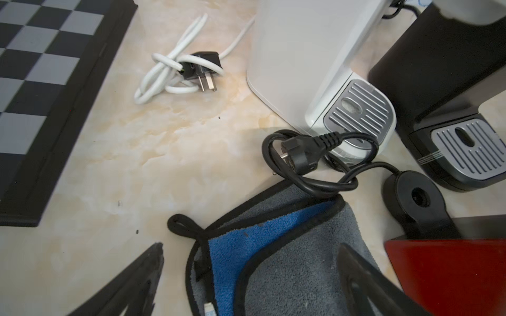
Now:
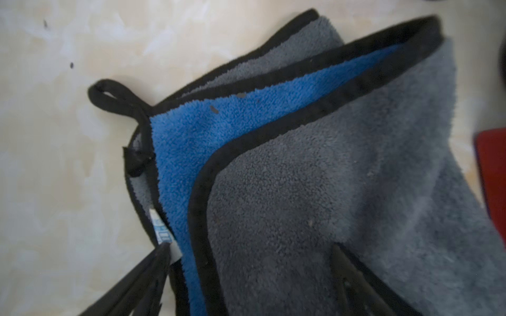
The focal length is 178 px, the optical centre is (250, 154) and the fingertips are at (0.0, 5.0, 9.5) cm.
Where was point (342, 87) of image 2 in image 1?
[310, 219]
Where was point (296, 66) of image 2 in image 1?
[287, 208]
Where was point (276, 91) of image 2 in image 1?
[278, 220]
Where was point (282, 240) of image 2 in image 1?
out of view
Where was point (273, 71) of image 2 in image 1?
[276, 209]
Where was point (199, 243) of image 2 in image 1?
out of view
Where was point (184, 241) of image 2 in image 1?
out of view
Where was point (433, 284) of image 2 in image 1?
out of view
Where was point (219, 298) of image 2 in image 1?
out of view
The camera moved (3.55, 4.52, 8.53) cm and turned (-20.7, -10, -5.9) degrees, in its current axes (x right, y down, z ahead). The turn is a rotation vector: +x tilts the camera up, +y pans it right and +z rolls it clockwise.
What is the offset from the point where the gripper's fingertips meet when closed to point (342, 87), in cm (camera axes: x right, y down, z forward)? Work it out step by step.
Match in image 1: (310, 219)
Lens distortion: small, but non-square pixels can throw off triangulation
Depth ≈ 9.6 cm
Right of the camera ≈ 5.0 cm
Down from the camera ≈ -3.4 cm
From the fingertips = (right, down, depth) − fingertips = (5.0, -3.4, 9.6) − (0.0, 5.0, 9.5) = (5.0, -8.4, 0.1) cm
Between the fingers? no
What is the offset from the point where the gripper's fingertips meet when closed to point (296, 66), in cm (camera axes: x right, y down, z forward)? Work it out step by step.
Match in image 1: (287, 208)
Lens distortion: small, but non-square pixels can throw off triangulation
Depth ≈ 10.2 cm
Right of the camera ≈ 2.7 cm
Down from the camera ≈ -4.7 cm
From the fingertips = (right, down, depth) − fingertips = (2.7, -4.7, 10.2) − (0.0, 5.0, 9.5) = (2.7, -9.7, 0.7) cm
Between the fingers? no
